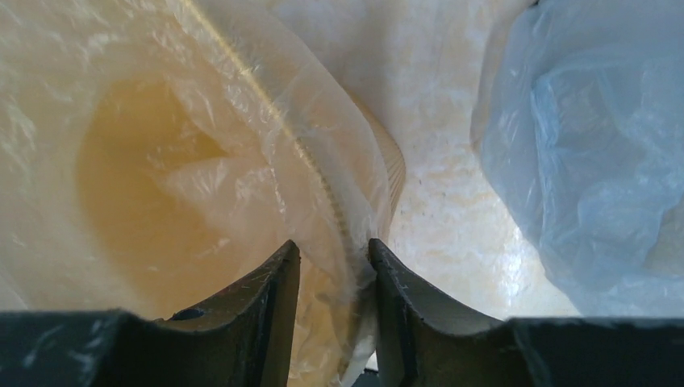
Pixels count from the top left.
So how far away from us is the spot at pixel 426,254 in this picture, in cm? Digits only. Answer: 41.4
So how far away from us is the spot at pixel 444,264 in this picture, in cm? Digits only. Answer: 41.0
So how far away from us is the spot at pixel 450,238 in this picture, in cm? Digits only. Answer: 40.2
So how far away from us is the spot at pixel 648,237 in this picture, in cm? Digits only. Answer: 29.6
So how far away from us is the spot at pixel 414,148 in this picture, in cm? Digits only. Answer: 39.3
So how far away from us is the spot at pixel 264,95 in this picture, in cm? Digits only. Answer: 12.1
